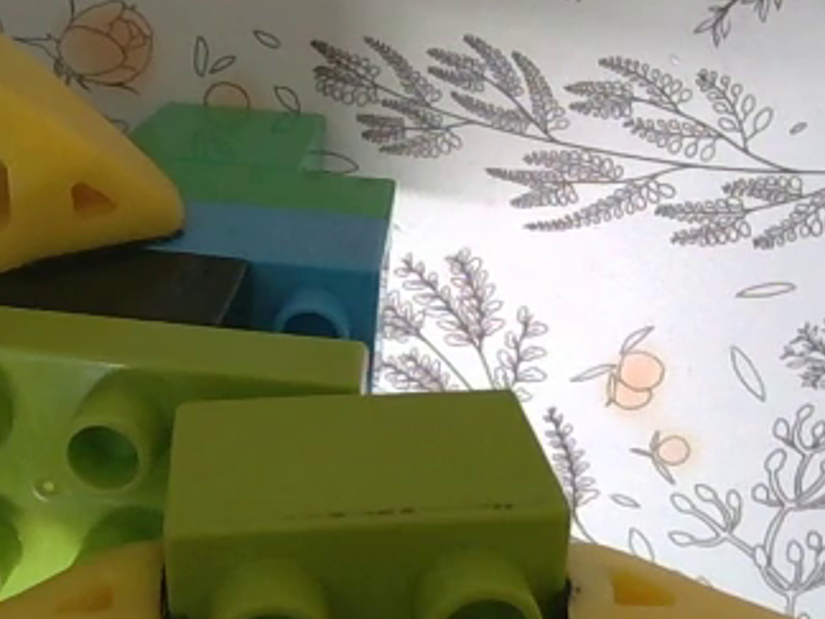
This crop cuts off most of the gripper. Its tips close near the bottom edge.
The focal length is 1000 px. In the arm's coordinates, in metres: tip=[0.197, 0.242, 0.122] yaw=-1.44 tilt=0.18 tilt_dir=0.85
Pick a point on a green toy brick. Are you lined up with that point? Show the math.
Green toy brick: pixel (365, 548)
Going straight down, the gripper lands at: (358, 597)
Error right in the image ≈ 0.002 m
Error up in the image ≈ 0.015 m
Image right, in the arm's axes = (cos(yaw), sin(yaw)) = (cos(-1.44), sin(-1.44)) = (0.130, -0.991)
Image up, in the arm's axes = (-sin(yaw), cos(yaw)) = (0.991, 0.130)
Move = error right × image right + error up × image up = 0.002 × (0.130, -0.991) + 0.015 × (0.991, 0.130) = (0.015, 0.000) m
Target = tip + move = (0.197, 0.242) + (0.015, 0.000) = (0.212, 0.242) m
Length of the move = √(0.015² + 0.000²) = 0.015 m
Lined up (within 0.02 m)? 0.015 < 0.02, so yes
